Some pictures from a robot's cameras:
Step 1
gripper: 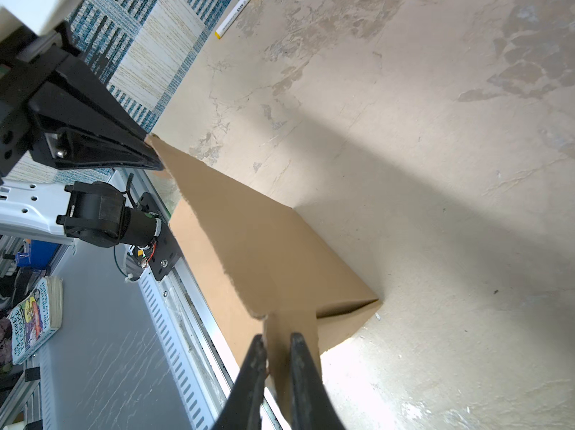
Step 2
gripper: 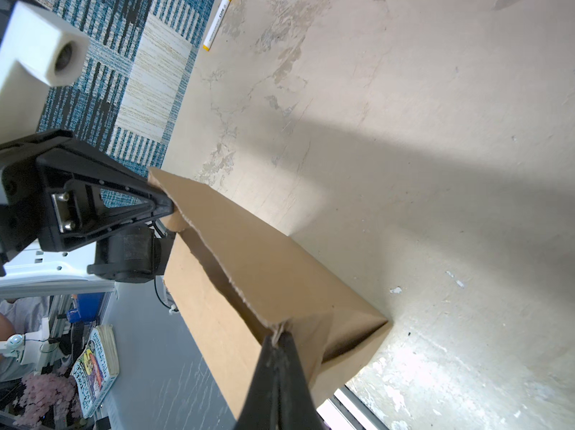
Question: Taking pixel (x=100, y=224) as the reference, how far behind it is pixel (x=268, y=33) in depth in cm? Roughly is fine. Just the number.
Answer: 24

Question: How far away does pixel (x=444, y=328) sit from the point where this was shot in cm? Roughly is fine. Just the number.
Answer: 21

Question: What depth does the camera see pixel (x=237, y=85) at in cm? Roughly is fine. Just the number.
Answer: 45

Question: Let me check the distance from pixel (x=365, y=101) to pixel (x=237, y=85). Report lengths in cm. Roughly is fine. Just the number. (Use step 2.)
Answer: 27

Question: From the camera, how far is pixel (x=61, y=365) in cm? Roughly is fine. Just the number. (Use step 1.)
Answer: 52

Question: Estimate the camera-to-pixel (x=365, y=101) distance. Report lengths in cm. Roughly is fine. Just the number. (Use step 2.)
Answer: 29

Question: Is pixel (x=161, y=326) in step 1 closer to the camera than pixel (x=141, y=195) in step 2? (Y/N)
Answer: N

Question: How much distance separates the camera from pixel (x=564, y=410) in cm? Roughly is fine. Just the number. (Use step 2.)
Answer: 17

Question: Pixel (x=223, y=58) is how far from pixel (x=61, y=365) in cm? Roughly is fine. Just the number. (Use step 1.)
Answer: 73

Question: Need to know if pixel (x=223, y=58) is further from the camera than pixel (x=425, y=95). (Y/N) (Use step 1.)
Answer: Y

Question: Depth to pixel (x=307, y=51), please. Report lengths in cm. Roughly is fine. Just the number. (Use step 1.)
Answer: 40

